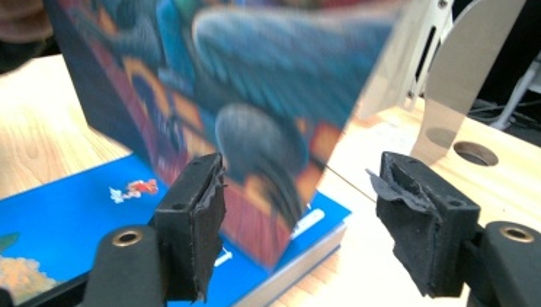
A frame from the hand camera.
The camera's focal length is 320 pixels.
Operator: So how far away from us is the point at 54,80 in this picture in m? No need to be exact.
Robot: Estimated at 0.44 m.
Operator: Is the point at 451,61 more distant from the camera than 0.34 m? Yes or no?
Robot: No
Operator: Quick one: depth of the point at 438,19 in m? No need to be exact.
Robot: Roughly 0.33 m from the viewpoint.
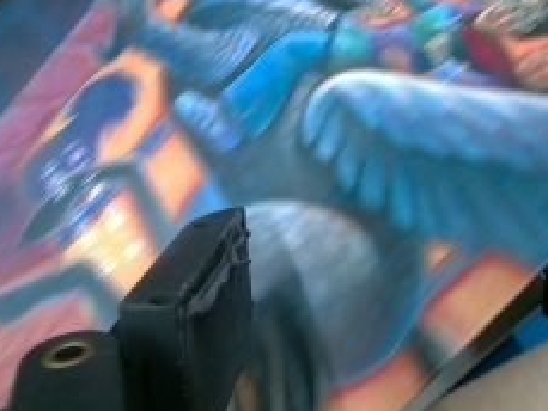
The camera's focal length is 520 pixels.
Operator: So how far away from us is the cover at pixel 388,99 in this picture in m? No need to be exact.
Robot: Estimated at 0.11 m.
Operator: Is the point at 130,91 more distant from the camera than 0.29 m? Yes or no?
Robot: No
Operator: Quick one: depth of the point at 484,173 in m? No need to be exact.
Robot: Roughly 0.09 m from the viewpoint.
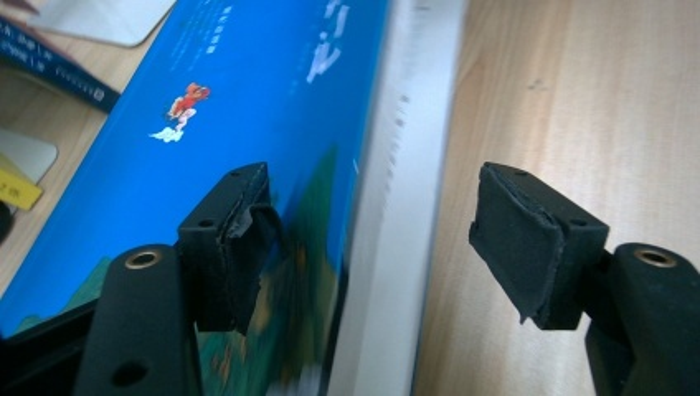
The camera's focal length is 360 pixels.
Operator: So how far away from us is the point at 93,78 in this picture in m? No need to be exact.
Robot: Estimated at 0.21 m.
Operator: Is the blue book at pixel 250,124 more distant from the camera than 0.4 m? Yes or no?
Robot: No
Operator: Quick one: depth of the point at 520,33 in m? No need to be exact.
Robot: Roughly 0.19 m from the viewpoint.
